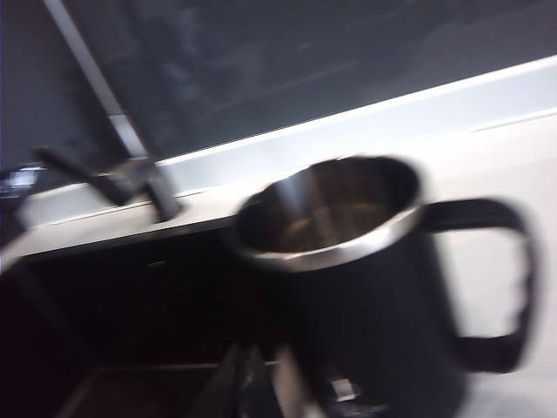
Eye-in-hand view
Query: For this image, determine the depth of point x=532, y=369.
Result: 183 millimetres.
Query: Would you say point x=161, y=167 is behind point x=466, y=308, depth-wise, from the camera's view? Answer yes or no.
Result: Yes.
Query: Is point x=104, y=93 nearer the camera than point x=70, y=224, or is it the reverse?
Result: Point x=104, y=93.
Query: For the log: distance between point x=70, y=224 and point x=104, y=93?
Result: 258 millimetres.
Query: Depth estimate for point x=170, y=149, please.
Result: 573 millimetres.
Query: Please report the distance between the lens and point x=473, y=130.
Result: 451 millimetres.
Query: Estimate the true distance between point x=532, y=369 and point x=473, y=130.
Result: 329 millimetres.
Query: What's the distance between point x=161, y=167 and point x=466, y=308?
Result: 417 millimetres.
